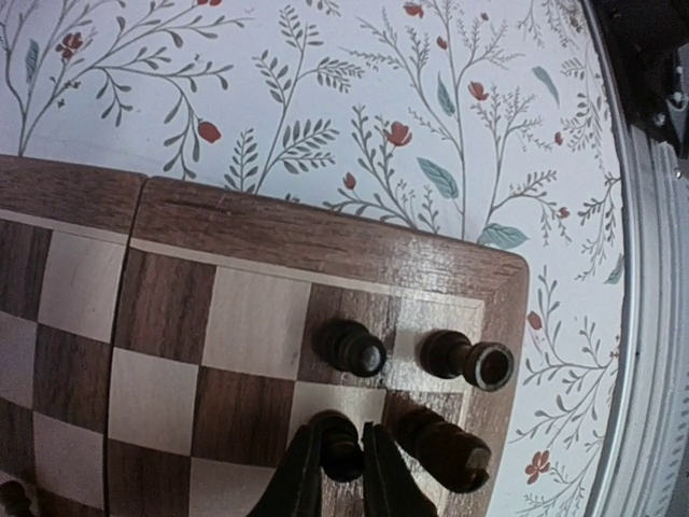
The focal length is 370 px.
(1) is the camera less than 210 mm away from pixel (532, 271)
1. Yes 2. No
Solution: 1.
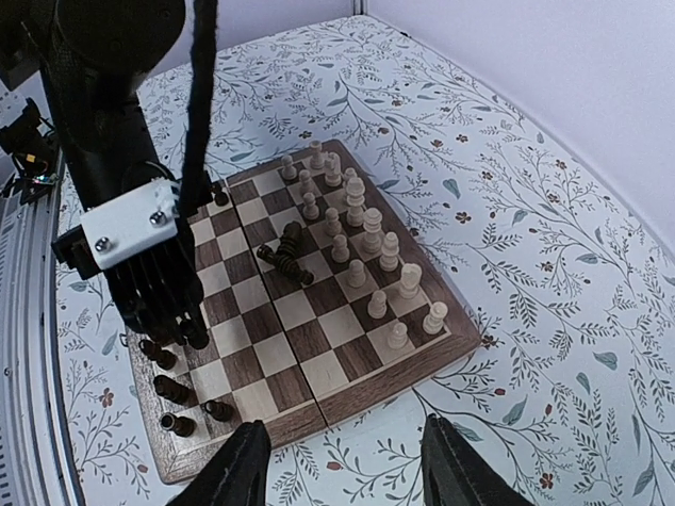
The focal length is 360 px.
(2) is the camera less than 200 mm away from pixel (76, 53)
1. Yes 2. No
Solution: 1.
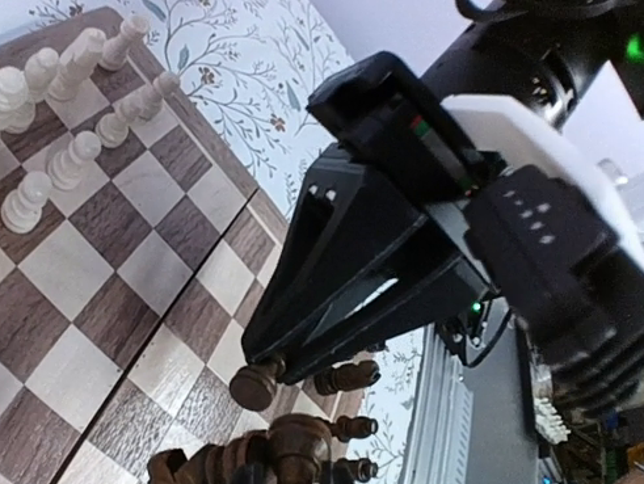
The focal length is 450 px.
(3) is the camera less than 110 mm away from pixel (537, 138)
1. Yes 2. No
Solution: 1.
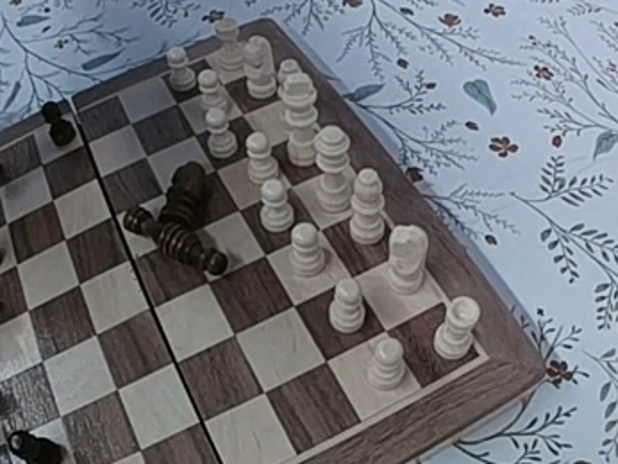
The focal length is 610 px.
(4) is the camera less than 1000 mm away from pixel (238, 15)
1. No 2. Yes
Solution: 2.
